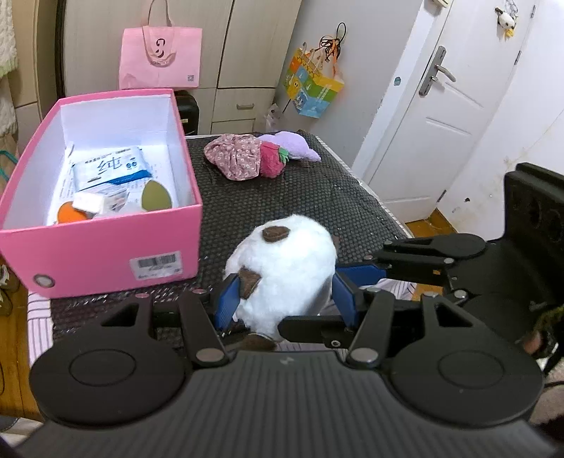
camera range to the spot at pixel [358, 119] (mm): 916
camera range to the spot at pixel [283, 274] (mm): 146
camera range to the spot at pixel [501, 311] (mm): 95
